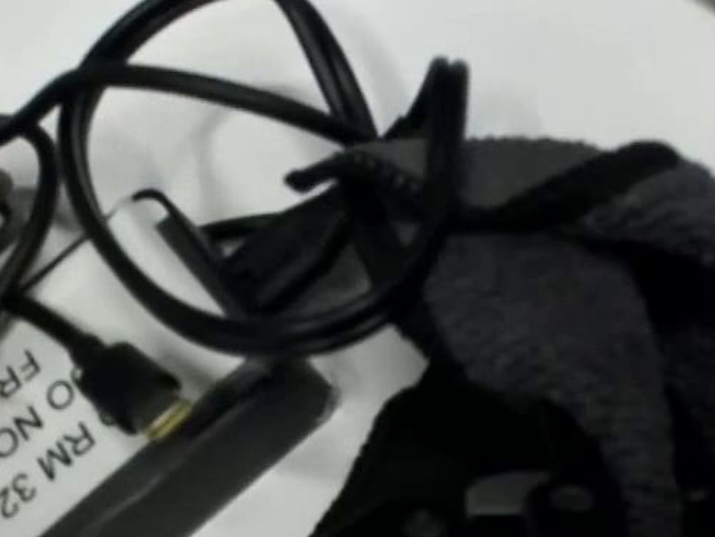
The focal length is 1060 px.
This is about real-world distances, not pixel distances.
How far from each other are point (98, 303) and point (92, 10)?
0.096 meters

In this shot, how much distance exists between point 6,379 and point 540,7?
5.07 inches

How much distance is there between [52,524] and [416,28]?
0.410 feet

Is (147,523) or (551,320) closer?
(551,320)

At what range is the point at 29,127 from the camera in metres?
0.208

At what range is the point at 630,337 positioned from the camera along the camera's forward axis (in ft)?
0.437

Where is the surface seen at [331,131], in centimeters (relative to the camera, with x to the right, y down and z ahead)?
(-0.5, -2.7, 21.3)

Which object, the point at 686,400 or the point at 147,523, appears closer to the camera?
the point at 686,400

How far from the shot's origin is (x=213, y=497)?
7.70 inches

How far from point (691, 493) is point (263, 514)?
9.2cm

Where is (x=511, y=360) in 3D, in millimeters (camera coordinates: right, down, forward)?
(20, 12, 133)

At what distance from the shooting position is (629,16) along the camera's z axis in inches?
8.47

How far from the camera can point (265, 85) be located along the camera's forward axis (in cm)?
23.4

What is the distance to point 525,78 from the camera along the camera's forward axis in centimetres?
21.7

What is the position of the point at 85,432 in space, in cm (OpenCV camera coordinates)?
(-4.7, 2.8, 18.3)

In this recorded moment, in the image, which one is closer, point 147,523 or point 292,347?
point 292,347

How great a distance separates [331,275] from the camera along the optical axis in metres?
0.200

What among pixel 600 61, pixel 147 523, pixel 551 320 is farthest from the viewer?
pixel 600 61

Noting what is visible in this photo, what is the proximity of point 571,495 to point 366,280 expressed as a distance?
0.083 meters

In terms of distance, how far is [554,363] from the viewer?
131 millimetres

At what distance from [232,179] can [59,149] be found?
1.64 inches

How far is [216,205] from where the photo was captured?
0.227m

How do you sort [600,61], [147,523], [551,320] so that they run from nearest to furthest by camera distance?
[551,320]
[147,523]
[600,61]
